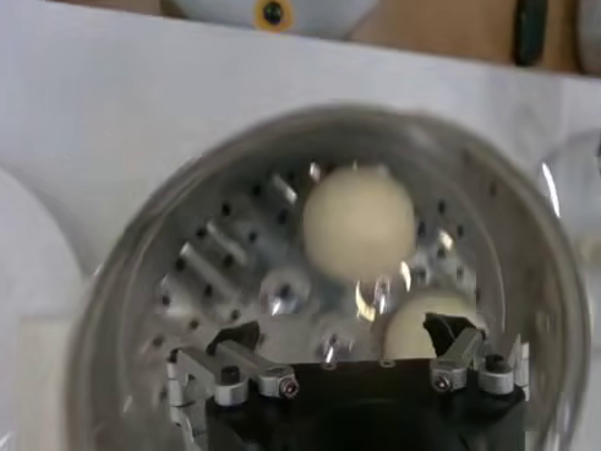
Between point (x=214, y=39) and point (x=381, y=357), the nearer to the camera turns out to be point (x=381, y=357).
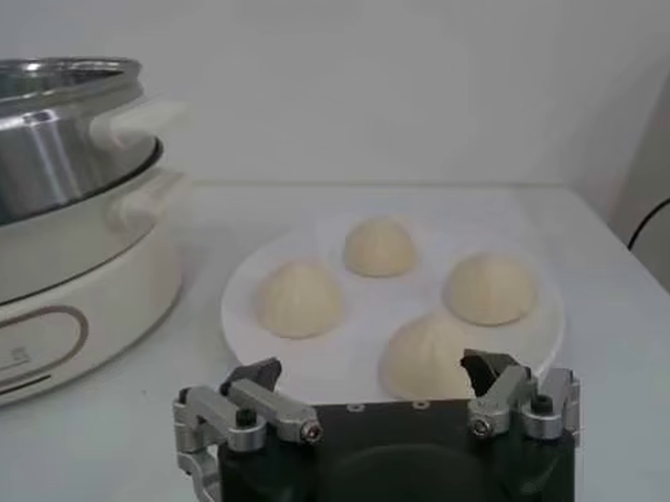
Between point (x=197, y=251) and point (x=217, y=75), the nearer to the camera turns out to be point (x=197, y=251).
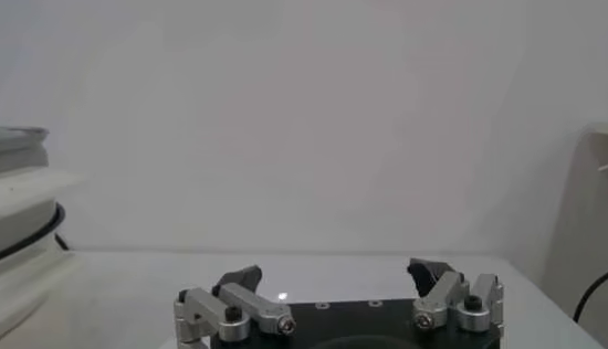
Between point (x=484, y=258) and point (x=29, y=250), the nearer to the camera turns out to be point (x=29, y=250).
